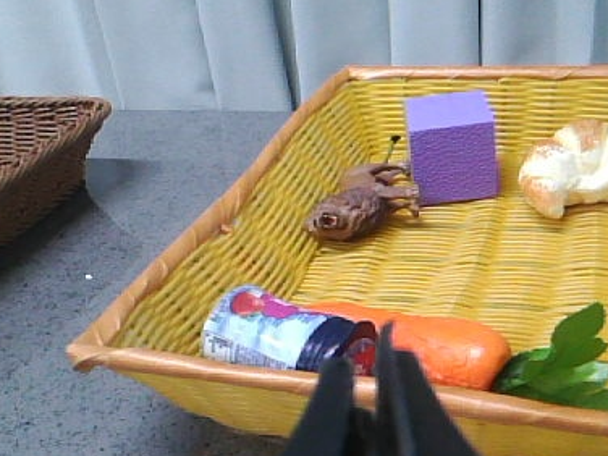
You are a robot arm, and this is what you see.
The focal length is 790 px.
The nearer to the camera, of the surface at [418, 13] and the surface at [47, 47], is the surface at [418, 13].
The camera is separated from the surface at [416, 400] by 0.10 metres.
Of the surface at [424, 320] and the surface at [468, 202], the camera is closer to the surface at [424, 320].
